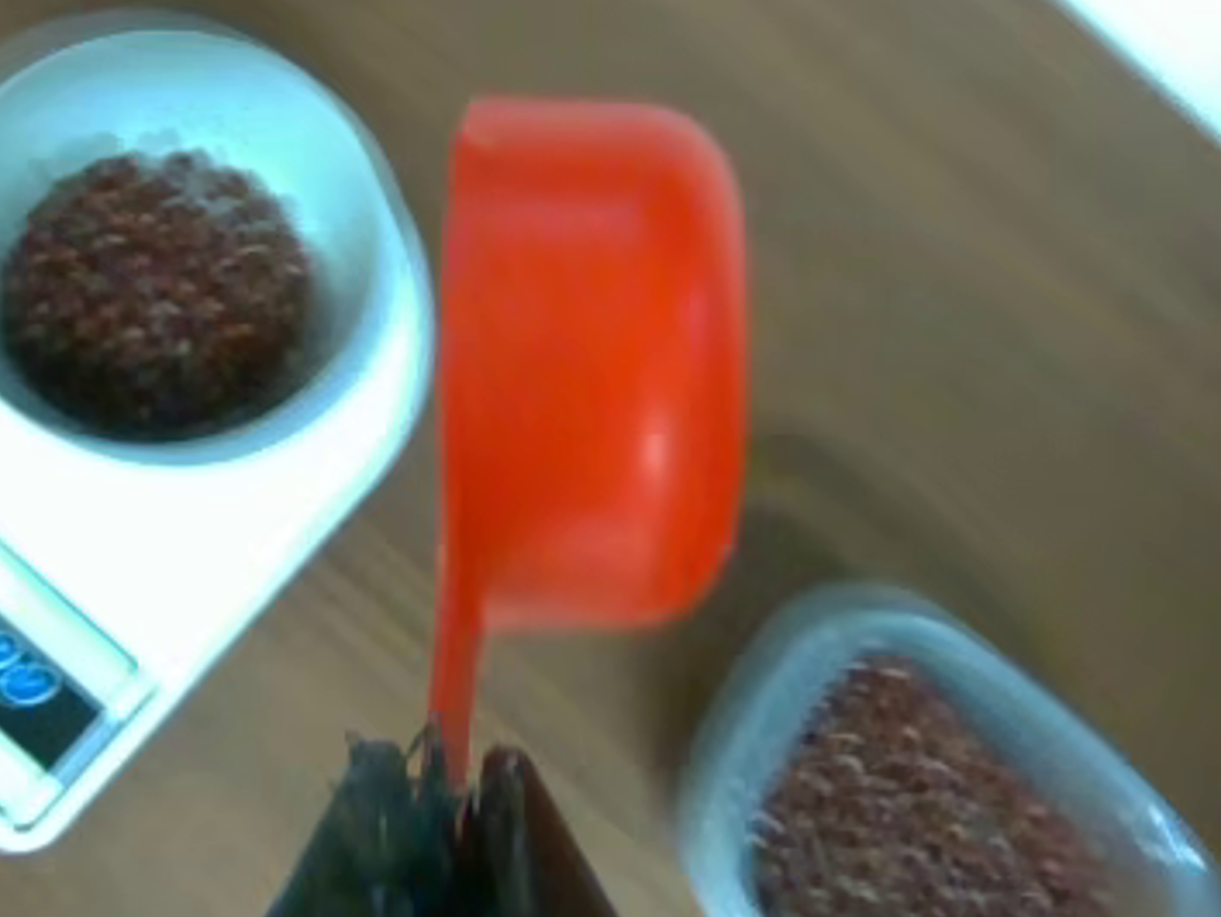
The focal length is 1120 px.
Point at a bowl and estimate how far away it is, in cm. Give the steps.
Location: (129, 81)
Edge pixels: (27, 416), (270, 52)
Apparent size = sqrt((270 - 27)^2 + (416 - 52)^2) = 438 px
Real size: about 11.6 cm
Depth = focal length * real size / apparent size = 1120 * 11.6 / 438 = 29.7 cm
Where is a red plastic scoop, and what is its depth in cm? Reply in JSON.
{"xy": [574, 394], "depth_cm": 11.3}
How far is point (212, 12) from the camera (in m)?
0.400
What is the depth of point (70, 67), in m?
0.294
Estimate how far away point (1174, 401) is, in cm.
47.0
